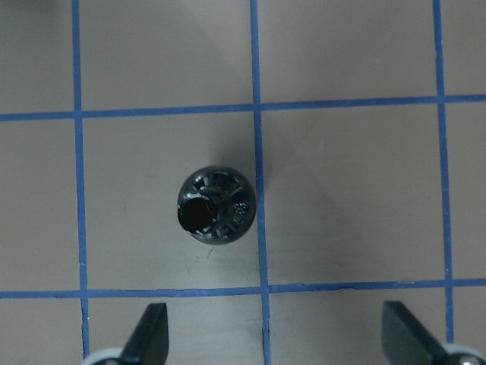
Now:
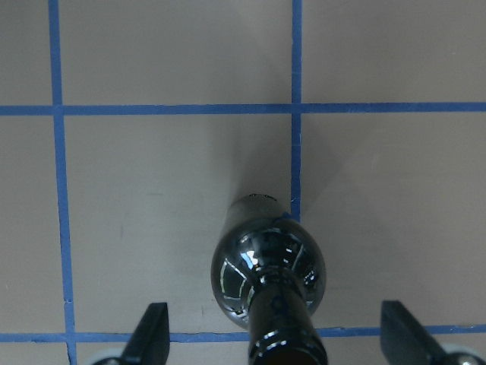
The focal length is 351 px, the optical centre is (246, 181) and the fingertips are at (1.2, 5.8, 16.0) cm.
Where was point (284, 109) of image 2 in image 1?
[247, 108]
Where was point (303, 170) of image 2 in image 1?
[264, 155]
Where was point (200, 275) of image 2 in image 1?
[185, 241]
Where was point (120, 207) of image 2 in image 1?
[123, 188]
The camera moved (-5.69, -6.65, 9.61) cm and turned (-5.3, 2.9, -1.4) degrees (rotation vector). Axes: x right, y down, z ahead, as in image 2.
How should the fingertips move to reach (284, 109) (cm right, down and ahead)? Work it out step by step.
In image 1: (247, 108)
Lens distortion: small
With the camera's turn undone = (247, 108) rotated by (5.3, -2.9, 1.4) degrees = (231, 73)
Disparity in x = 231 − 284 = -53 px
Pixels from centre = 231 − 246 = -15 px
Depth = (focal length × move right − pixels from centre × move ahead) ÷ disparity = (351 × (-5.69) − (-15) × 9.61) ÷ (-53) = (-1997.19 − (-144.15)) ÷ (-53) = -1853.04 ÷ (-53) = 35.0 cm
Right of the camera = (x − centre x) × depth ÷ focal length = (284 − 246) × 35.0 ÷ 351 = 3.8 cm
Down from the camera = (y − centre y) × depth ÷ focal length = (109 − 181) × 35.0 ÷ 351 = -7.2 cm
Offset = (right, down, depth) − fingertips = (3.8, -7.2, 35.0) − (1.2, 5.8, 16.0) = (2.6, -13.0, 19.0) cm
Is that point where the fingertips would close? no
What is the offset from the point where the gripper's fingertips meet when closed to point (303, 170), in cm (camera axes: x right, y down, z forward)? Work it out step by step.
In image 1: (264, 155)
Lens distortion: small
With the camera's turn undone = (264, 155) rotated by (5.3, -2.9, 1.4) degrees = (247, 122)
Disparity in x = 247 − 303 = -56 px
Pixels from centre = 247 − 246 = 1 px
Depth = (focal length × move right − pixels from centre × move ahead) ÷ disparity = (351 × (-5.69) − 1 × 9.61) ÷ (-56) = (-1997.19 − 9.61) ÷ (-56) = -2006.8 ÷ (-56) = 35.8 cm
Right of the camera = (x − centre x) × depth ÷ focal length = (303 − 246) × 35.8 ÷ 351 = 5.8 cm
Down from the camera = (y − centre y) × depth ÷ focal length = (170 − 181) × 35.8 ÷ 351 = -1.1 cm
Offset = (right, down, depth) − fingertips = (5.8, -1.1, 35.8) − (1.2, 5.8, 16.0) = (4.6, -6.9, 19.8) cm
Is that point where the fingertips would close? no
